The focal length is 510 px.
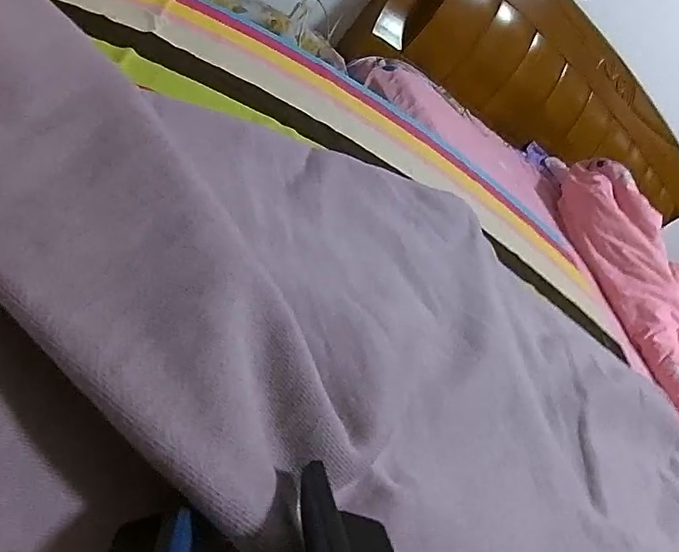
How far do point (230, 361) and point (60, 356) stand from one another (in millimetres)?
39

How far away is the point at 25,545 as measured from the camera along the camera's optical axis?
0.262 ft

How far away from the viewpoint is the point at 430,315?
0.236 metres

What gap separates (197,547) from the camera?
0.104m

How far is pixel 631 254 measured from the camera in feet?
3.989

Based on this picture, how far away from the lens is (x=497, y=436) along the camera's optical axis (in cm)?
20.8

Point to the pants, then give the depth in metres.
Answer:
(123, 273), 0.119 metres

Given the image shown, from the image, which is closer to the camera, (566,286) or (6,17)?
(6,17)

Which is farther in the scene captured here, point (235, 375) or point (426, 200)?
point (426, 200)

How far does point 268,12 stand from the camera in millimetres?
1306

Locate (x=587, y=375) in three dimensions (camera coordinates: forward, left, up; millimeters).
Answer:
(324, -175, -62)

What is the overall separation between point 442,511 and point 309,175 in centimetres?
16.5

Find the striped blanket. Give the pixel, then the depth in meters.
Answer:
(248, 44), 0.414 meters

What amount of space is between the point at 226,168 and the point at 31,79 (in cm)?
9.1

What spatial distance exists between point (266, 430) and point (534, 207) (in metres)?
1.318

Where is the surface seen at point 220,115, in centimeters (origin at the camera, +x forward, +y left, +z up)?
(24.0, 5.5, 8.0)

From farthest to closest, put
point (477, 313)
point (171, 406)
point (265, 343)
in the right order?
point (477, 313)
point (265, 343)
point (171, 406)

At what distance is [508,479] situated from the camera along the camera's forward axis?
19.5cm

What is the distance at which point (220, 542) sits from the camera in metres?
0.107
